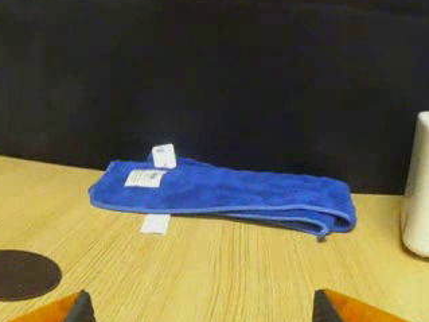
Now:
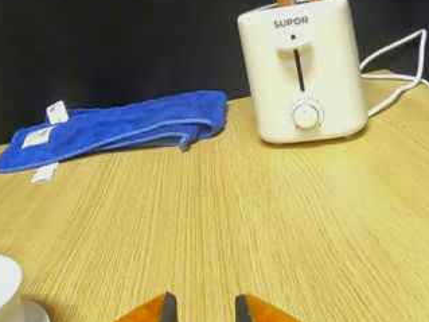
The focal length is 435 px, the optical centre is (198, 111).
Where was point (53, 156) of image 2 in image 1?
[165, 207]
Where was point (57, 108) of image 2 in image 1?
[165, 151]
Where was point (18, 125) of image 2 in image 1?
[112, 155]
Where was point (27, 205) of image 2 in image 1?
[145, 260]
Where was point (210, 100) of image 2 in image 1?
[337, 190]
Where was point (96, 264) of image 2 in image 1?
out of view
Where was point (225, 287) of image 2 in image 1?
out of view
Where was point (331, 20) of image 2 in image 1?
out of view
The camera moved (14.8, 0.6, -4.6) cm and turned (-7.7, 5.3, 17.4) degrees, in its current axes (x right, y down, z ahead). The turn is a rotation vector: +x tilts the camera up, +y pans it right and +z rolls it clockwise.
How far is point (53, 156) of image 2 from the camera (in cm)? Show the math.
Match in image 1: (165, 207)
Lens distortion: too large to triangulate
Depth by eye ≈ 60.3 cm
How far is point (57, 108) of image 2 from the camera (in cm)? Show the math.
Match in image 1: (165, 151)
Lens distortion: too large to triangulate
Depth by eye ≈ 76.5 cm
